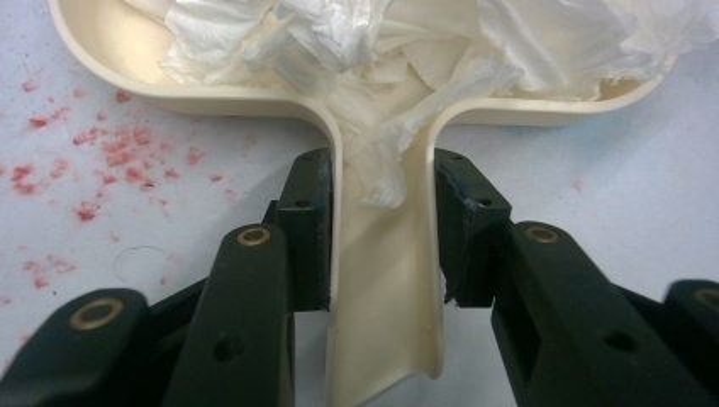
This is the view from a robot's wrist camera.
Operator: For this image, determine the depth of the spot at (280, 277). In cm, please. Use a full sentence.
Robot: The spot at (280, 277) is at a depth of 6.0 cm.
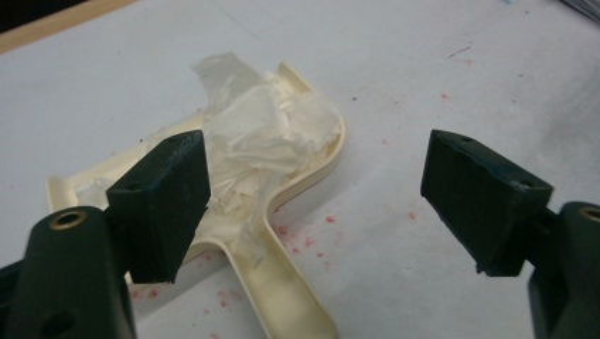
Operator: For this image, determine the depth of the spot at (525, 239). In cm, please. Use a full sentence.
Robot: The spot at (525, 239) is at a depth of 7.6 cm.
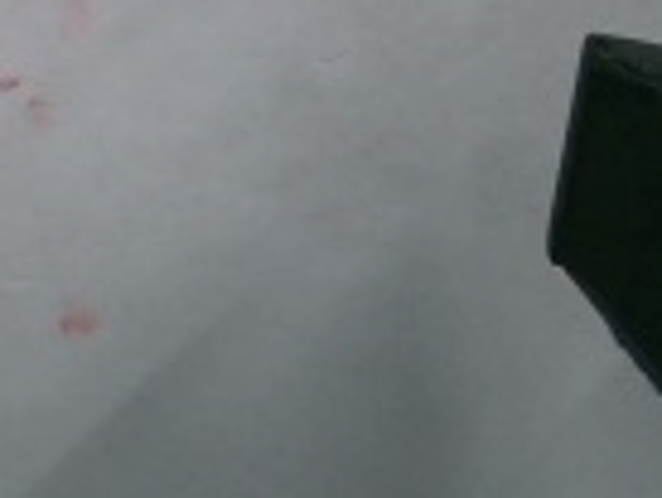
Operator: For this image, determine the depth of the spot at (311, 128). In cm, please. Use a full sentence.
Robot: The spot at (311, 128) is at a depth of 13.9 cm.
